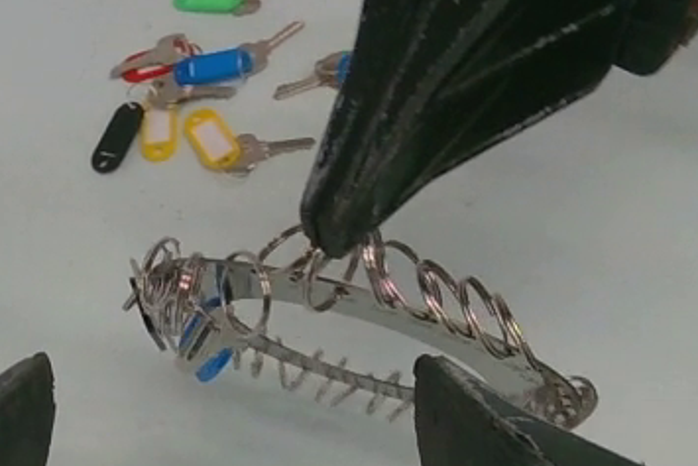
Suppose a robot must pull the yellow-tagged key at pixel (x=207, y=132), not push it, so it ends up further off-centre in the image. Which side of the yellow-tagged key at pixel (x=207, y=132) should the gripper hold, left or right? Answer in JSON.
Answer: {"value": "left"}
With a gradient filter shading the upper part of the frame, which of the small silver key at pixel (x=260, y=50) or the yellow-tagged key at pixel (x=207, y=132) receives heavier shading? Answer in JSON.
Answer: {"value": "the small silver key"}
